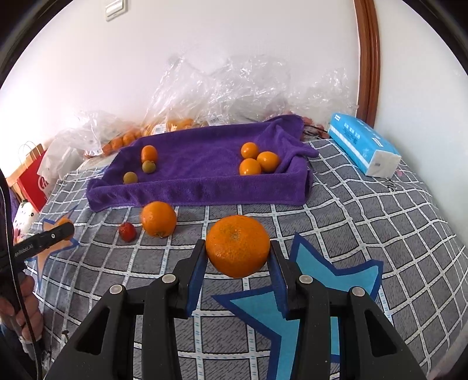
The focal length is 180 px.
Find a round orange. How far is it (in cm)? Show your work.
Pixel: (237, 242)
Opposite edges: (209, 259), (266, 231)
Size in the image = √((266 - 209)² + (259 - 231)²) = 64 px
Physical size ≈ 3.9 cm
Distance from the camera = focal length × physical size / size in the image = 180 × 3.9 / 64 = 11.0 cm
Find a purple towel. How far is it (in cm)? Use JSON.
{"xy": [197, 168], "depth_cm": 29.9}
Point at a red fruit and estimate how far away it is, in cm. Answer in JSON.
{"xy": [127, 231], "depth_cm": 19.0}
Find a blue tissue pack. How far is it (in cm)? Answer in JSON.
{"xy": [377, 158], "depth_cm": 22.2}
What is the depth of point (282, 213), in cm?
21.5
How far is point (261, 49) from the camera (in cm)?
37.5
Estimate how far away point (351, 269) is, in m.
0.143
